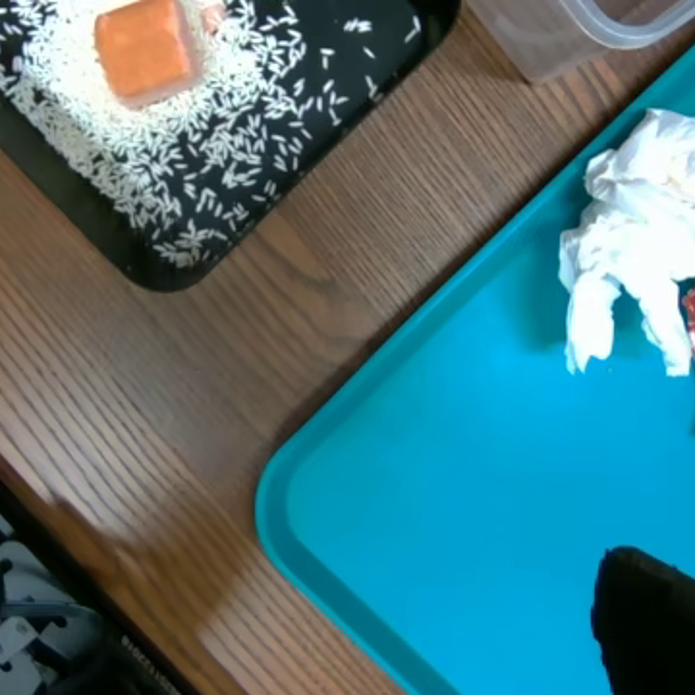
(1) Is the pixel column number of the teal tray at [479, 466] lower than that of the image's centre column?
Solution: no
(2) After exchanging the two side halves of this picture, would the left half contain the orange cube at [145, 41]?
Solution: no
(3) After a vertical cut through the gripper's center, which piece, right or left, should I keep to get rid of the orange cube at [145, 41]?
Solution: right
